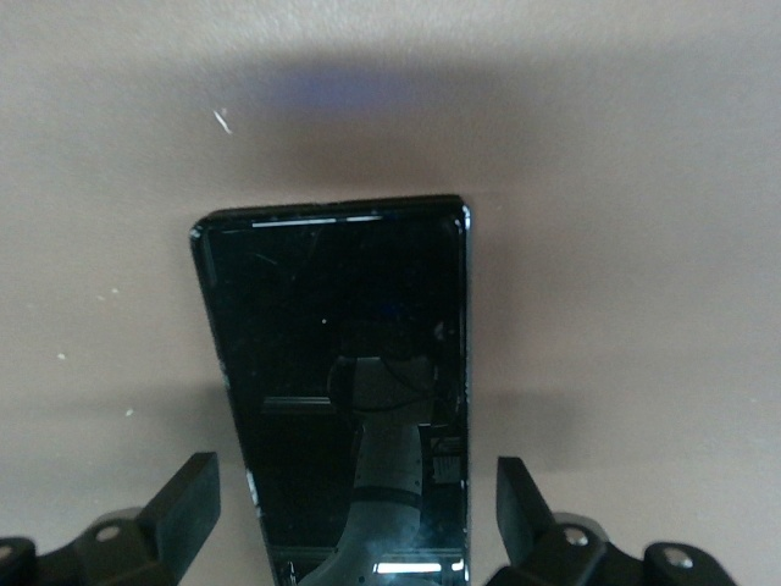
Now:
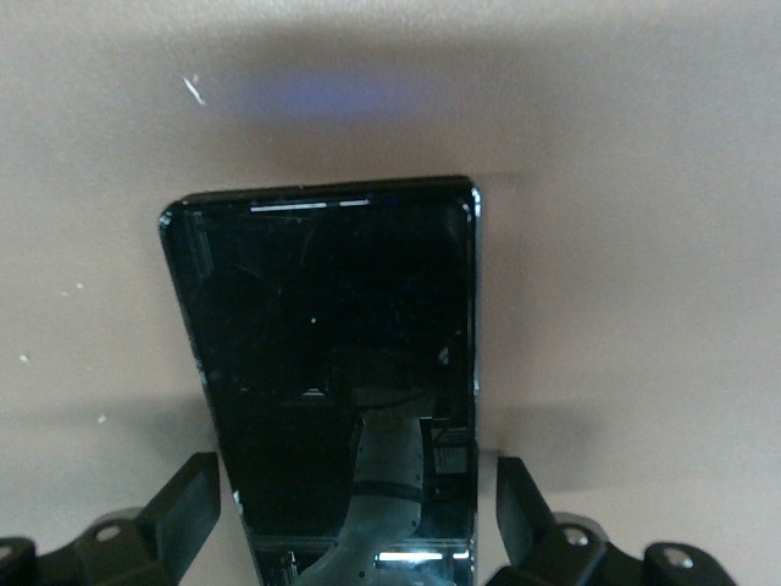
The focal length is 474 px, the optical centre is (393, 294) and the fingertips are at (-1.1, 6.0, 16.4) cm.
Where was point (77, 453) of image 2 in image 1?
[105, 444]
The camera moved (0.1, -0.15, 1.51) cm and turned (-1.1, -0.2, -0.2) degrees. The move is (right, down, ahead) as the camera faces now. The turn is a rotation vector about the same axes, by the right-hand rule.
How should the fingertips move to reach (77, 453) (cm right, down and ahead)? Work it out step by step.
Same point in image 1: (105, 444)
Lens distortion: small
With the camera's turn undone = (105, 444) rotated by (1.1, 0.2, 0.2) degrees = (108, 433)
Shift in x = 108 - 77 = 31 px
Pixels from centre = 108 - 393 = -285 px
Depth = (focal length * move right - pixels from centre * move ahead) / shift = (474 * 0.1 - (-285) * 1.51) / 31 = (47.4 - (-430.35)) / 31 = 477.75 / 31 = 15.4 cm
Right of the camera = (x - centre x) * depth / focal length = (77 - 393) * 15.4 / 474 = -10.3 cm
Down from the camera = (y - centre y) * depth / focal length = (453 - 294) * 15.4 / 474 = 5.2 cm
Offset = (right, down, depth) - fingertips = (-10.3, 5.2, 15.4) - (-1.1, 6.0, 16.4) = (-9.2, -0.8, -1.0) cm
If I closed now, would that point be between the fingertips? no
